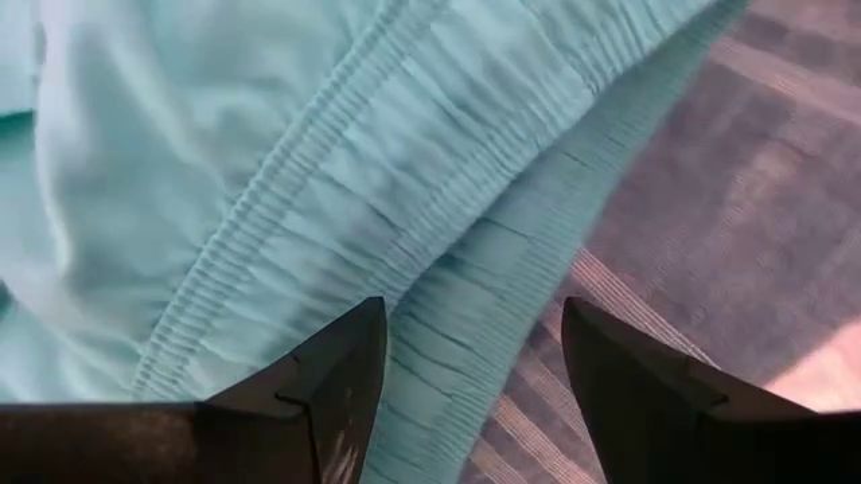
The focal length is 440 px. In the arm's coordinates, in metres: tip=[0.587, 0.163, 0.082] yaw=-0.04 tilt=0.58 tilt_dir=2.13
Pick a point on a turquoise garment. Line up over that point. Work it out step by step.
Turquoise garment: pixel (283, 159)
Where the gripper would land: (491, 314)
Error right in the picture ~ -0.042 m
Error up in the picture ~ 0.038 m
Picture right, in the arm's axes = (cos(yaw), sin(yaw)) = (cos(-0.04), sin(-0.04)) = (0.999, -0.040)
Picture up, in the arm's axes = (-sin(yaw), cos(yaw)) = (0.040, 0.999)
Move = error right * picture right + error up * picture up = -0.042 * (0.999, -0.040) + 0.038 * (0.040, 0.999) = (-0.040, 0.040) m
Target = tip + move = (0.587, 0.163) + (-0.040, 0.040) = (0.547, 0.203) m
Length of the move = sqrt((-0.040)**2 + 0.040**2) = 0.057 m
Lined up before the move (within 0.02 m)? 0.057 >= 0.02, so no
